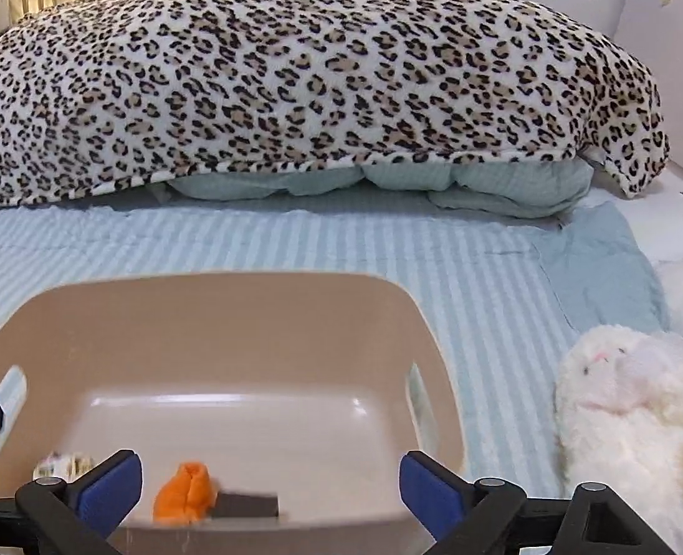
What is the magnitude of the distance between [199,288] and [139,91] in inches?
15.84

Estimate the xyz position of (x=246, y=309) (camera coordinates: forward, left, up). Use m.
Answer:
(0.342, 0.071, -0.023)

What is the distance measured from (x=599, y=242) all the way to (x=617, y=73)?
0.263 m

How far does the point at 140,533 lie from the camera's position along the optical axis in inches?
6.14

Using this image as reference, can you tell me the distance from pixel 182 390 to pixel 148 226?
321mm

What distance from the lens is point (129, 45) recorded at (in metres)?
0.561

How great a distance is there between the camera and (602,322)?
0.503 metres

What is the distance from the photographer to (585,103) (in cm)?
57.8

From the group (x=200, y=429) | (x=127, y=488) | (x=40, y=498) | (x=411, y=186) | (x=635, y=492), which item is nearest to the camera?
(x=40, y=498)

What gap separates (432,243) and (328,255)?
0.141 metres

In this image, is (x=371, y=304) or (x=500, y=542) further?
(x=371, y=304)

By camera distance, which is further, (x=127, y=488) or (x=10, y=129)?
(x=10, y=129)

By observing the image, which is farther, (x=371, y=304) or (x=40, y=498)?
(x=371, y=304)

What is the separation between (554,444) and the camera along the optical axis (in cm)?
34.3

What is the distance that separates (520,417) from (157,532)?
31.1cm

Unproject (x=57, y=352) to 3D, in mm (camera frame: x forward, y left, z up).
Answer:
(320, 227, -54)

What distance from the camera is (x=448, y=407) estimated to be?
0.237m

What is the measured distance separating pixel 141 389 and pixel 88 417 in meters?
0.054

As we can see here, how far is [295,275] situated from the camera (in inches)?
13.18

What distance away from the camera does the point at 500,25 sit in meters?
0.559

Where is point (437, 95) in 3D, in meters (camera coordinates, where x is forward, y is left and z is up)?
(0.589, -0.133, 0.247)

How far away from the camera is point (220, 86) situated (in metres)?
0.574

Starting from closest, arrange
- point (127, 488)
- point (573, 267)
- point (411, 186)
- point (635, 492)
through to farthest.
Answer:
point (127, 488) → point (635, 492) → point (573, 267) → point (411, 186)
